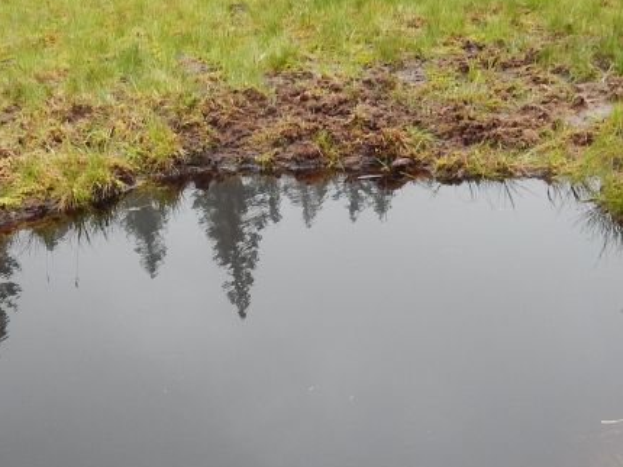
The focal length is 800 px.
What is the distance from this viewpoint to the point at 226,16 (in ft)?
34.0

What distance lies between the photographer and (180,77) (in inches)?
322

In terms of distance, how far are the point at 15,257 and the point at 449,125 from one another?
3743mm

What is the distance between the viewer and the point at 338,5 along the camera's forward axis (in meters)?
10.6

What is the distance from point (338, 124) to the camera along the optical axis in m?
7.15

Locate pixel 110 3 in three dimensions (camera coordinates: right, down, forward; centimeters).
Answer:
(-289, -324, 1146)

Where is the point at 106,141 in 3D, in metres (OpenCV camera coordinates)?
(-1.78, -0.79, 6.81)

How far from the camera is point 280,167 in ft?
22.0

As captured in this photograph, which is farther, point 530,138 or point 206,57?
point 206,57

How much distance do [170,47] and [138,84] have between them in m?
1.24

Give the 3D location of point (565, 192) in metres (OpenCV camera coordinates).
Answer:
(1.76, -0.27, 6.13)

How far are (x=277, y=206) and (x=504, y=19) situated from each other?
4.77 metres

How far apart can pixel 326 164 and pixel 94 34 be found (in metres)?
4.53

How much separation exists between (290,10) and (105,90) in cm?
340

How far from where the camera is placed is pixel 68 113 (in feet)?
24.2

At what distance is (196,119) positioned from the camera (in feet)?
23.8

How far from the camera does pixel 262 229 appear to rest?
5.66 meters

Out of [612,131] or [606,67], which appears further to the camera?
[606,67]

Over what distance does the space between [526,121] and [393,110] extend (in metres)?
1.09

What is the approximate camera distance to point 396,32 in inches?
367
